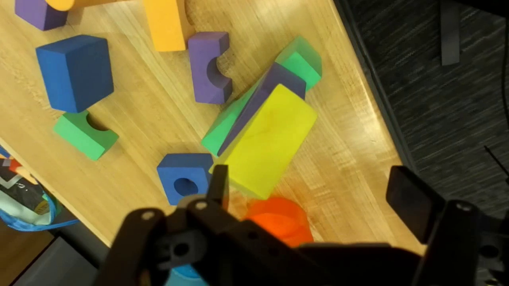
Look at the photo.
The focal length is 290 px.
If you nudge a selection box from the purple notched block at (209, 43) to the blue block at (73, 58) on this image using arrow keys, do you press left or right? left
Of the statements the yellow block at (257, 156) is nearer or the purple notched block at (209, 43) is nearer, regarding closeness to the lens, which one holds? the yellow block is nearer
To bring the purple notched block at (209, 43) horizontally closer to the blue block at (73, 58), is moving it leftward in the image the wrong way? no
